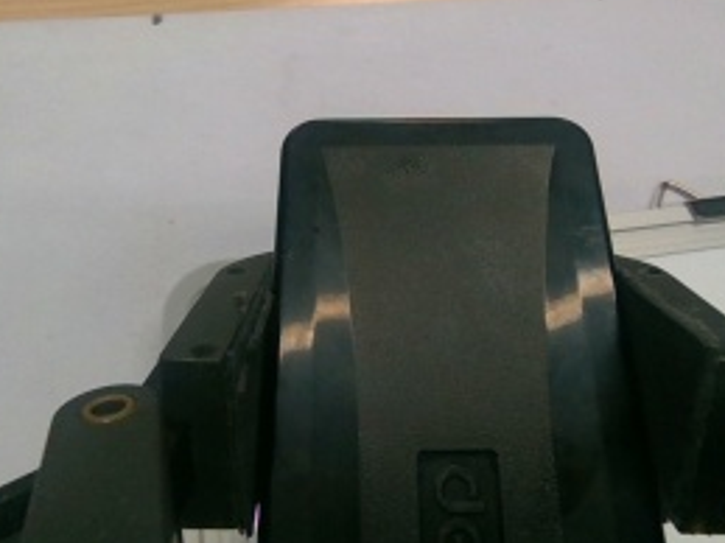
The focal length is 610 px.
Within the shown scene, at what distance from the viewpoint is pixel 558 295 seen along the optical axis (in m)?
0.083

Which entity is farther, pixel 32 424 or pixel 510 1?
pixel 510 1

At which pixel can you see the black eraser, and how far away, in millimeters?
[438, 376], 77 millimeters

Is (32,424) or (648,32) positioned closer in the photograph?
(32,424)

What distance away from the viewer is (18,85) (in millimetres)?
233

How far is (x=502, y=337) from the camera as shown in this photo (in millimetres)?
80

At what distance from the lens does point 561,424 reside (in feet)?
0.245

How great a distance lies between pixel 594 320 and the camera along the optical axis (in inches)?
3.23

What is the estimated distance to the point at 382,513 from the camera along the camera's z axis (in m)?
0.070

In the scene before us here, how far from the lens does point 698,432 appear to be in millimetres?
66

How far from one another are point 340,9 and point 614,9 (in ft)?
0.415

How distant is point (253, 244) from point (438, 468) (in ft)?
0.453

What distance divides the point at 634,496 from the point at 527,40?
0.234 metres

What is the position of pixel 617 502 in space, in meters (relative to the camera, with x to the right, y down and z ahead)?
(0.030, 0.028, 0.071)

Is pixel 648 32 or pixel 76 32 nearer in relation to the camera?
pixel 76 32

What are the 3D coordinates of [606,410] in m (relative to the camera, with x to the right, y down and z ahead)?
(0.031, 0.018, 0.076)

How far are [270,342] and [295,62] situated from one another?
0.190 m

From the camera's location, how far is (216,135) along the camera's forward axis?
0.224m
